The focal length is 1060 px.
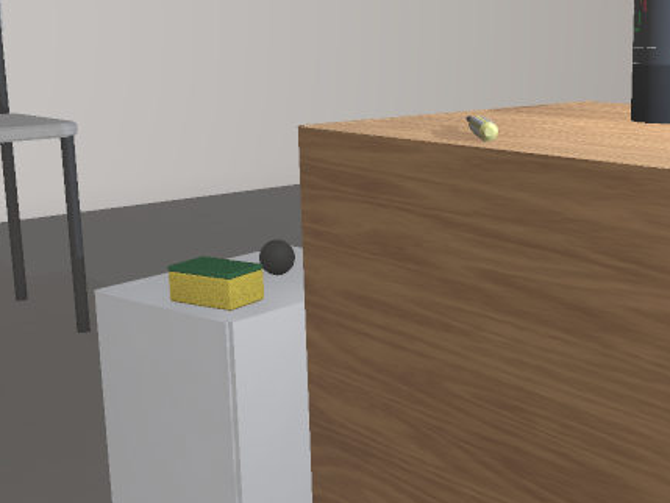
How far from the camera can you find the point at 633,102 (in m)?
0.744

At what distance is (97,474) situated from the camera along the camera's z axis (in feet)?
5.263

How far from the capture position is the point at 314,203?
768mm

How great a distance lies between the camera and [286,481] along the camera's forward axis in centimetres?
116.4

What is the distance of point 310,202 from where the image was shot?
0.773m

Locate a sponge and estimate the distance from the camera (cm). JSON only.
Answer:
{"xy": [216, 283], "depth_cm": 112.6}

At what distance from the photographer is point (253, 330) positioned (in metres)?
1.100

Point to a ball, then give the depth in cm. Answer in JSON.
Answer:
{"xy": [277, 256], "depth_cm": 125.6}

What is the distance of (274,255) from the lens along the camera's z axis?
1.256 meters

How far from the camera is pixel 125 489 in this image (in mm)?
1257
